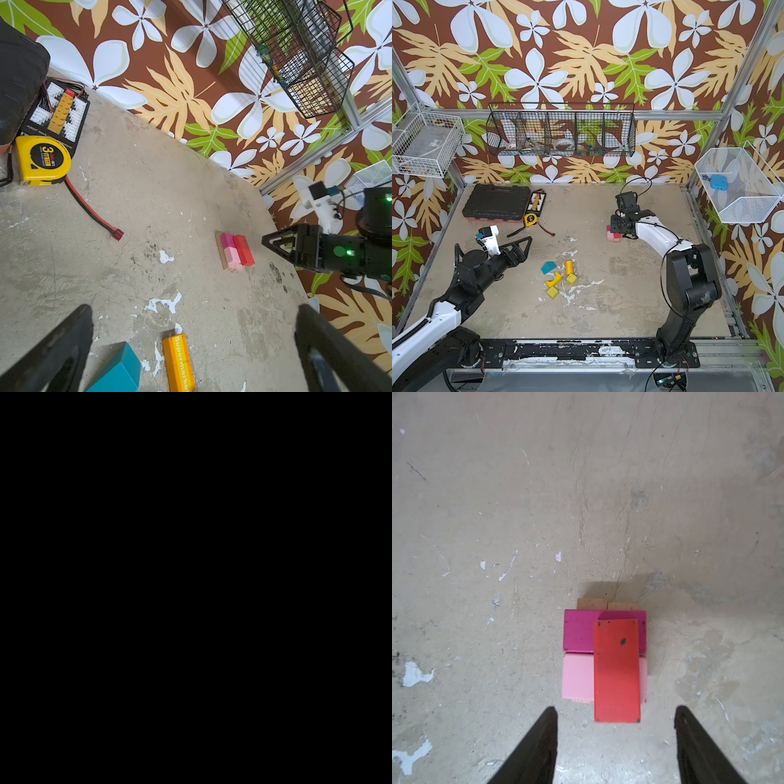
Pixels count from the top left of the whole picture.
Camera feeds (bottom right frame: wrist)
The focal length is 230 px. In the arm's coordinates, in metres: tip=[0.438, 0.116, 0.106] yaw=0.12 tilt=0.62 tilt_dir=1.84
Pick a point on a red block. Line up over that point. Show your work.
Red block: at (616, 670)
Where the gripper would land: (621, 689)
Offset right in the image ≈ -0.003 m
Offset up in the image ≈ 0.010 m
Image right, in the arm's axes = (cos(yaw), sin(yaw)) = (cos(0.12), sin(0.12)) = (0.993, 0.120)
Image up, in the arm's axes = (-sin(yaw), cos(yaw)) = (-0.120, 0.993)
Move = offset right × image right + offset up × image up = -0.003 × (0.993, 0.120) + 0.010 × (-0.120, 0.993) = (-0.004, 0.010) m
Target = tip + move = (0.438, 0.116) + (-0.004, 0.010) = (0.434, 0.126) m
Distance to move = √((-0.004)² + 0.010²) = 0.011 m
Lined up before the move (within 0.02 m)? 0.011 < 0.02, so yes
